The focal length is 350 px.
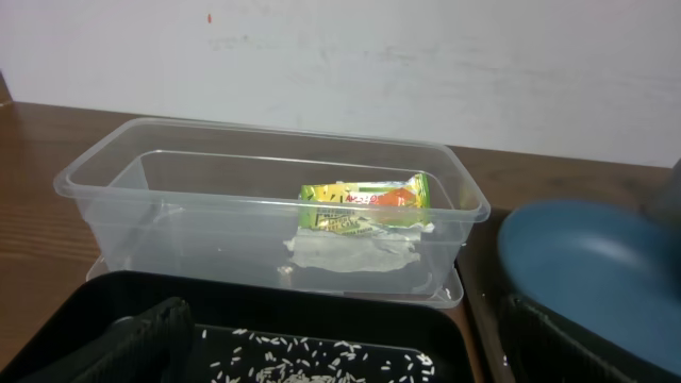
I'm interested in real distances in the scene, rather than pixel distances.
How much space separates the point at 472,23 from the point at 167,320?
565 mm

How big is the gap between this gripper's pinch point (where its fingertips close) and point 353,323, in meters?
0.176

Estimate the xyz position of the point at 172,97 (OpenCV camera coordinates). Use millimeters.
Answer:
(-286, -159, 577)

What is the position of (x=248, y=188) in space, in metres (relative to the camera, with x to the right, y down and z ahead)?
(-0.103, -0.004, 0.376)

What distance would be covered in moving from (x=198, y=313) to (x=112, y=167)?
5.59 inches

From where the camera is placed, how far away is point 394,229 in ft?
0.851

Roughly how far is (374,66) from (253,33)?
7.51 inches

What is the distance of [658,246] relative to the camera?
0.330m

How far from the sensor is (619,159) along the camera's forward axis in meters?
0.628

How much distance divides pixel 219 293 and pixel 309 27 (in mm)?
418

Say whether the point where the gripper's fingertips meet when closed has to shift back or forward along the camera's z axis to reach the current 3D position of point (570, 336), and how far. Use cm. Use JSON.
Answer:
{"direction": "back", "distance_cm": 2.7}

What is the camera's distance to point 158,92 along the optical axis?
1.881 feet

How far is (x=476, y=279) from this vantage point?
0.341m

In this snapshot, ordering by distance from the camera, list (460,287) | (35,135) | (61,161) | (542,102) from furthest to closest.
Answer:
(542,102) → (35,135) → (61,161) → (460,287)

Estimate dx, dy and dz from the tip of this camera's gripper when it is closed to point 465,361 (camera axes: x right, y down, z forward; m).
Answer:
(0.082, 0.078, 0.131)

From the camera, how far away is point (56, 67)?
0.553 metres

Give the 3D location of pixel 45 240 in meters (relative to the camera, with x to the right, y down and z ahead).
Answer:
(-0.282, 0.046, 0.323)

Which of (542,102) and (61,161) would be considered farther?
(542,102)

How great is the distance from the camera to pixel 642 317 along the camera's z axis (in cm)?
31.3

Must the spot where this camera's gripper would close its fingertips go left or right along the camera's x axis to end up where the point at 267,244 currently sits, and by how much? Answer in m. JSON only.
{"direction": "left", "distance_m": 0.057}

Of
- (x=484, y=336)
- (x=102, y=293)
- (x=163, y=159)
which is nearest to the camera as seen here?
(x=102, y=293)

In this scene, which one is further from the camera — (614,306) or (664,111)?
(664,111)

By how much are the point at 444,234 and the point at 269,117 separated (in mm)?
419

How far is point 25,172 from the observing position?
413 millimetres

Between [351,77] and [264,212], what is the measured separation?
0.375 meters

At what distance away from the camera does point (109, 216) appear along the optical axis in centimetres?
24.5
